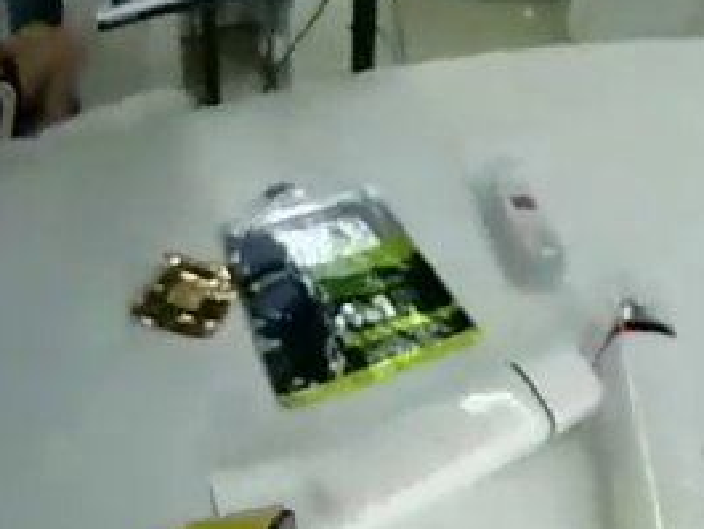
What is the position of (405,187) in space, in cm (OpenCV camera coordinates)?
(4.0, -5.8, 42.8)

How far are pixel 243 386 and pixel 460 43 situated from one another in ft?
8.86

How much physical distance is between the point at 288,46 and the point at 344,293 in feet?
5.78

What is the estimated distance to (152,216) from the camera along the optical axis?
415 millimetres

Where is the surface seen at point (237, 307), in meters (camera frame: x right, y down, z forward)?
(-0.071, 0.025, 0.340)

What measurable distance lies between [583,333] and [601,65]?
491 millimetres

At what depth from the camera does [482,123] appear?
0.51 m

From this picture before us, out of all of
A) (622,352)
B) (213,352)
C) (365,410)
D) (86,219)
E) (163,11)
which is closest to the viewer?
(622,352)

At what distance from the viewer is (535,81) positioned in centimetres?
59.2

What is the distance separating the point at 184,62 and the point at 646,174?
169.7 centimetres

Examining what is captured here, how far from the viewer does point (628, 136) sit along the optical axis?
49.6 cm

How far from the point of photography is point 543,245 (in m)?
0.33

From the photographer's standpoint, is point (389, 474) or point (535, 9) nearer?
point (389, 474)

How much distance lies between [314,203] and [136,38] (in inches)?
62.50

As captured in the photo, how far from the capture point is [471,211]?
1.317 ft

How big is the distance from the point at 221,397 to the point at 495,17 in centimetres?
327.0

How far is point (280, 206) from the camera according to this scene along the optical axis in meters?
0.41

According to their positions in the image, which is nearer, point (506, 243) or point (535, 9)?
point (506, 243)

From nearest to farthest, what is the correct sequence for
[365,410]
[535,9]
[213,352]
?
[365,410]
[213,352]
[535,9]

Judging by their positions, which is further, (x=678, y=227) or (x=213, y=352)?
(x=678, y=227)

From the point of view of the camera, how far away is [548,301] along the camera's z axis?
0.33 m

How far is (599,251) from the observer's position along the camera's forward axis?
1.194ft

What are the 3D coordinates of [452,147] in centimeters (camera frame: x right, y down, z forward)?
(8.4, -10.1, 47.4)
